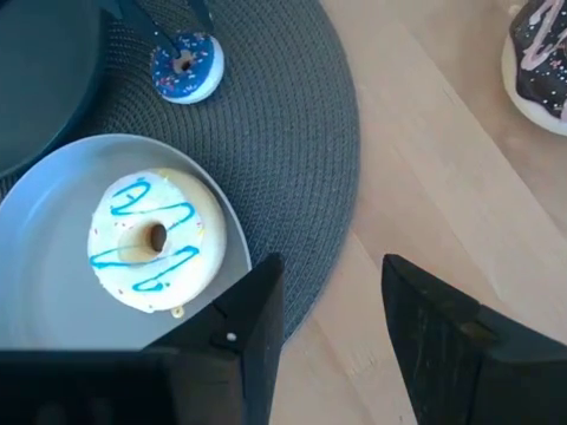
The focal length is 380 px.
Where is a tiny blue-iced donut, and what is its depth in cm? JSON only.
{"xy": [187, 76], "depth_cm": 24.1}
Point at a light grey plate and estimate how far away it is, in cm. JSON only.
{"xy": [45, 307], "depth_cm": 26.9}
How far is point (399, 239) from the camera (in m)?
0.223
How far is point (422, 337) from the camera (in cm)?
8.0
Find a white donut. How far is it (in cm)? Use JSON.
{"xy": [157, 235], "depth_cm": 23.2}
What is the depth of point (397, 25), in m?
0.234
